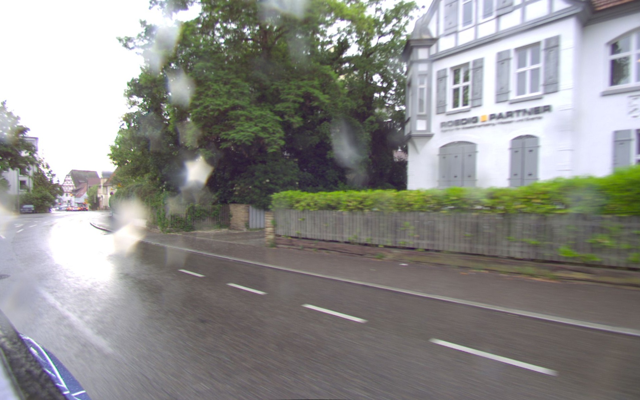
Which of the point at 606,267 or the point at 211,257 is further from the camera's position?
the point at 211,257

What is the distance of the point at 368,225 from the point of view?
822 cm

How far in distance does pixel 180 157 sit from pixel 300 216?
10.1 meters

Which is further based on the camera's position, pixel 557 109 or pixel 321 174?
pixel 321 174

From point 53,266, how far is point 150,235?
749 cm

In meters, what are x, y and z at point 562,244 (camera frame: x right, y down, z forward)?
(4.23, 0.75, 5.68)

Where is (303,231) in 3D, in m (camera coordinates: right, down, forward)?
(-0.33, 0.91, 9.64)

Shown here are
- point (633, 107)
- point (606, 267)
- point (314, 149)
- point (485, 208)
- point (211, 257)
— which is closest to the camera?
point (606, 267)

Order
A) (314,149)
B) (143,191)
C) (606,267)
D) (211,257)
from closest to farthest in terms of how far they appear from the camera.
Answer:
(606,267) → (211,257) → (143,191) → (314,149)

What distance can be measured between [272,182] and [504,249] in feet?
36.6

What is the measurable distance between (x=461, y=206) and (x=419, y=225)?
0.95 metres

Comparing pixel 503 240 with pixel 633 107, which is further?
pixel 633 107

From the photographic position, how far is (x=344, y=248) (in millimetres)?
8562

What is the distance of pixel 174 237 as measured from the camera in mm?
14267

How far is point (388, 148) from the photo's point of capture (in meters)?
25.2

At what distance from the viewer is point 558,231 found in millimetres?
5692

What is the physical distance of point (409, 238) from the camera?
7.50 metres

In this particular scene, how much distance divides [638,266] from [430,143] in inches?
452

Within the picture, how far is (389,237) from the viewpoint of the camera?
25.5ft

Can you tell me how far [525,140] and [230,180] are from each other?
13494 millimetres

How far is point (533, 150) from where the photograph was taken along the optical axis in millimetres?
12624

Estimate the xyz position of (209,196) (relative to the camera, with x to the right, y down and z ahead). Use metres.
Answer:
(-5.46, -0.13, 17.28)

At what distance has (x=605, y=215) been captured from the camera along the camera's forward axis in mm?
5261
